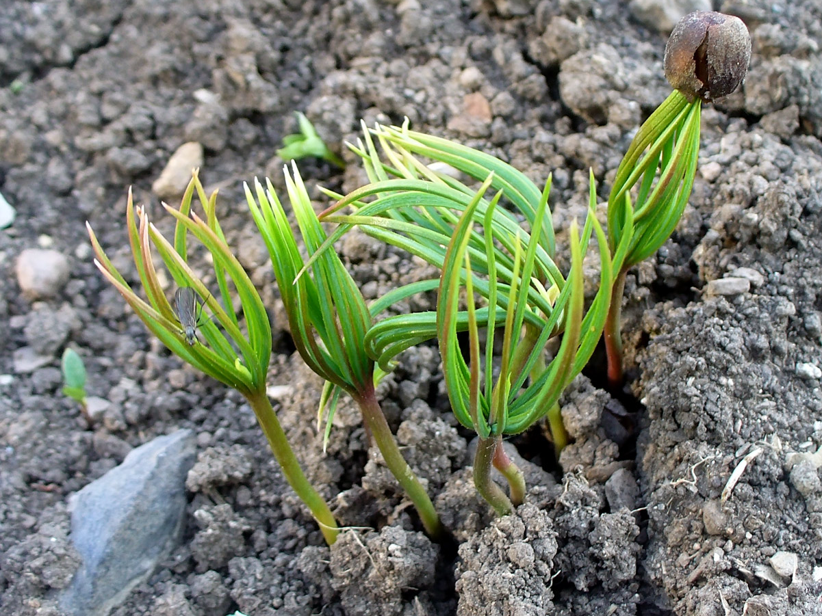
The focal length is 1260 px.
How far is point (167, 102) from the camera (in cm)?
27.2
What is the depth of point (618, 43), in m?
0.265
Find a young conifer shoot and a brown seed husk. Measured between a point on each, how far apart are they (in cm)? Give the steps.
Young conifer shoot: pixel (668, 150), depth: about 18.7 cm
Brown seed husk: pixel (707, 55), depth: about 16.6 cm
Difference across the image: about 1.1 cm
Depth difference = 18.7 - 16.6 = 2.1 cm
Straight-line distance = sqrt(difference across the image^2 + depth difference^2) = sqrt(1.1^2 + 2.1^2) = 2.4 cm
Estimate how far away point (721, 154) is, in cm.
23.9
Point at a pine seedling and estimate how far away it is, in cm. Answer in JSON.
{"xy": [332, 323], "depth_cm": 17.5}
